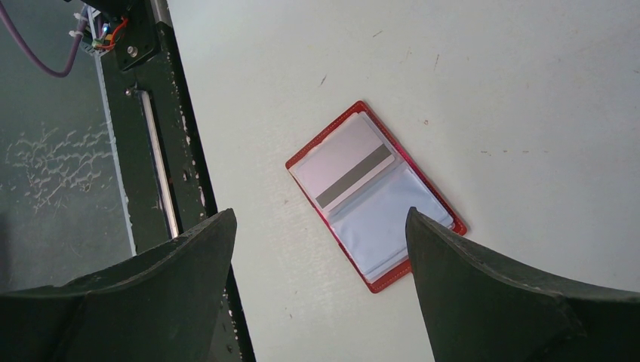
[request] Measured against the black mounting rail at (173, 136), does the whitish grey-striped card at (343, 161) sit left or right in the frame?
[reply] Right.
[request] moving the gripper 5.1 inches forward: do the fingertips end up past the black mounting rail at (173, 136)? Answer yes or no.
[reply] No.
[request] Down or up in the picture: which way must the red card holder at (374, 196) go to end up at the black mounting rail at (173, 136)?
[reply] Up.
